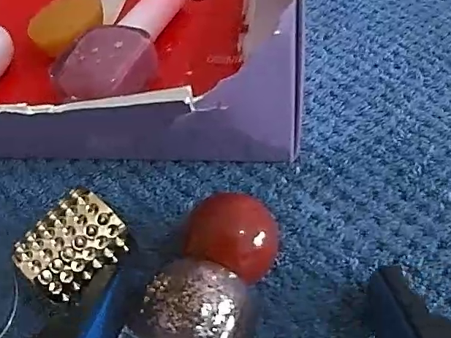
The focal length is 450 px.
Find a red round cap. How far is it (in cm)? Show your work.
Position in the image: (232, 236)
Edge pixels: (189, 214), (278, 251)
Apparent size = sqrt((278 - 189)**2 + (251 - 214)**2) = 96 px
Real size ~ 2.6 cm
Depth = focal length * real size / apparent size = 450 * 2.6 / 96 = 12.2 cm
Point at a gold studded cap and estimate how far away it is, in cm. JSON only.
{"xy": [71, 255], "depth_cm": 11.3}
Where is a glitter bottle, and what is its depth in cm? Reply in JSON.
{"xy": [196, 328], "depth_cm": 9.8}
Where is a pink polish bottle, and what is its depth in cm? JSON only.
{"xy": [115, 61], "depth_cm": 16.1}
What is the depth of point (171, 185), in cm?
15.1
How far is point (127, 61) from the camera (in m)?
0.16
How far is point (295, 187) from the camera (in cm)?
14.9
